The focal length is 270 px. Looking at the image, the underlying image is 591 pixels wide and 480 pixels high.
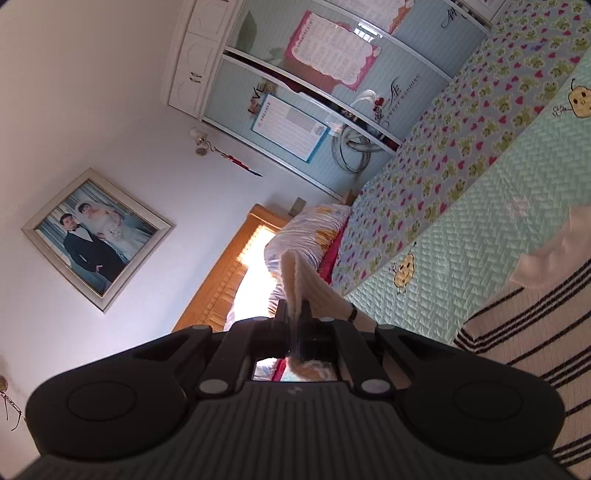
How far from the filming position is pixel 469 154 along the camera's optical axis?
0.599m

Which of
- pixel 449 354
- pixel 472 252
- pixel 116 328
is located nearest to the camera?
pixel 449 354

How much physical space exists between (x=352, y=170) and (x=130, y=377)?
2441 mm

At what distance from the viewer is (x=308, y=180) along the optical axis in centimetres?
257.0

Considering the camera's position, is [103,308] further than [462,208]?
Yes

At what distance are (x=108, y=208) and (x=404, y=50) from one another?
233.4 cm

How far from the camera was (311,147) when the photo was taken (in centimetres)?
232.8

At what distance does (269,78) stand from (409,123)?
1.178 meters

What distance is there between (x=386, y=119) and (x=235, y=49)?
1.374 m

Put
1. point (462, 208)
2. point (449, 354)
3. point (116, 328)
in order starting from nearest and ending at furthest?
1. point (449, 354)
2. point (462, 208)
3. point (116, 328)

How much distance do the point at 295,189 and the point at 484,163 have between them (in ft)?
6.520

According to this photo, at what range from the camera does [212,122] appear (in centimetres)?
242.7

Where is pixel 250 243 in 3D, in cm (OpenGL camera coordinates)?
(-28.6, -1.7, -170.8)

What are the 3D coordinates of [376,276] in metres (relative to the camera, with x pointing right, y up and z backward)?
(0.234, -0.104, -0.772)

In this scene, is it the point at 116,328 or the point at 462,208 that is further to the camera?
the point at 116,328

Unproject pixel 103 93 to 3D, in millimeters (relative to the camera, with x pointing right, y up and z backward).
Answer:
(-1488, 1131, -1513)

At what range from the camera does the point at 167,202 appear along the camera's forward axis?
179.4cm

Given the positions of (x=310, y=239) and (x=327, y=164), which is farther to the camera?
(x=327, y=164)

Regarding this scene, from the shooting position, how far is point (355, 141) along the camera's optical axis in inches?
84.74

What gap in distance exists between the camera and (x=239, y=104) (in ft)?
7.308

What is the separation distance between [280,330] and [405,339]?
43 millimetres

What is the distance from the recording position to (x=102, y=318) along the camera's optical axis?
1.189 metres

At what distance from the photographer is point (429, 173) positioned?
79.3 cm
